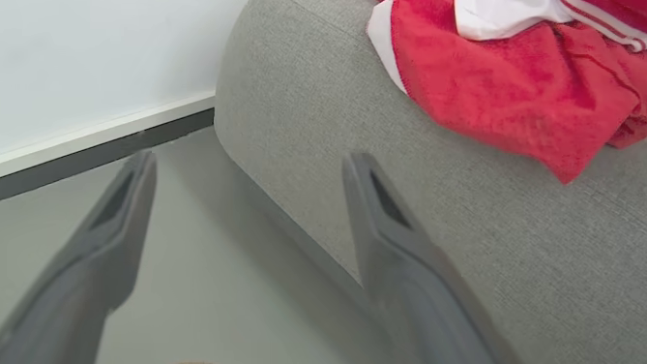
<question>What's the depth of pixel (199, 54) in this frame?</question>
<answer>approx. 26.0 inches</answer>
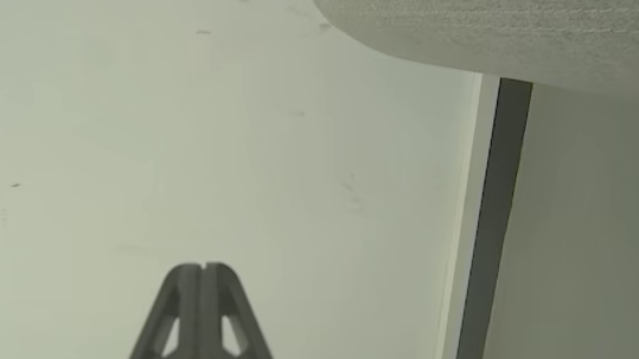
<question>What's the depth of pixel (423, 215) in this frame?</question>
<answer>approx. 29.1 inches</answer>
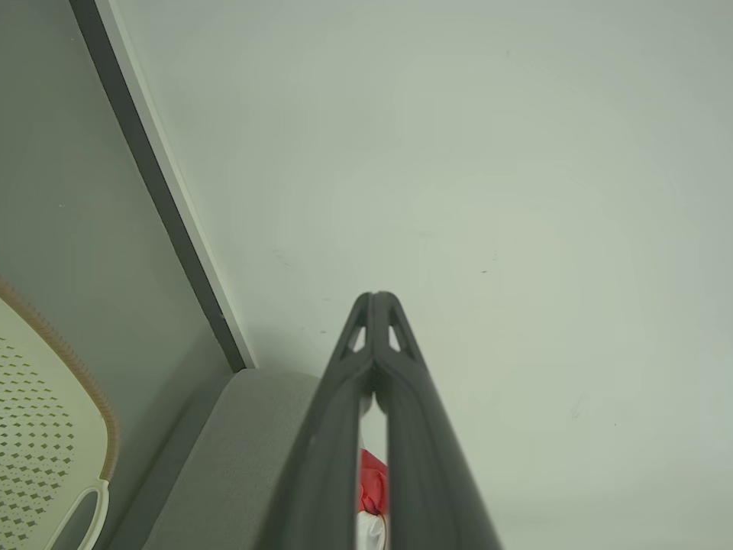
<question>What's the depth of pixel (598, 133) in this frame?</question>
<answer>approx. 21.4 inches</answer>
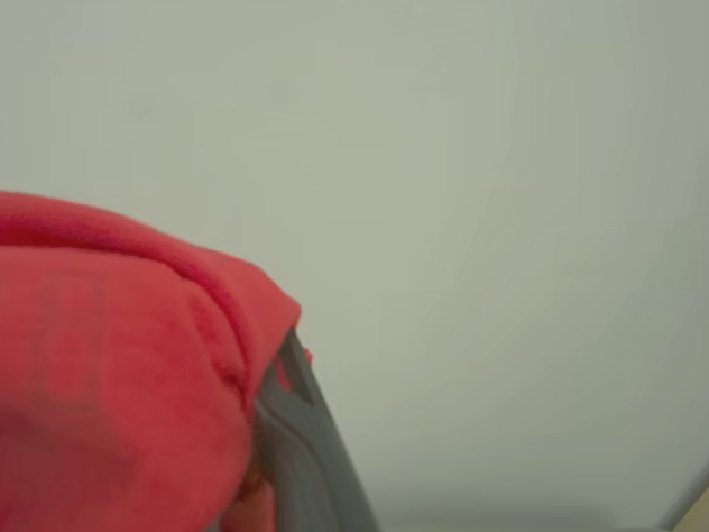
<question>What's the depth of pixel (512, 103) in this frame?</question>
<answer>approx. 18.7 inches</answer>
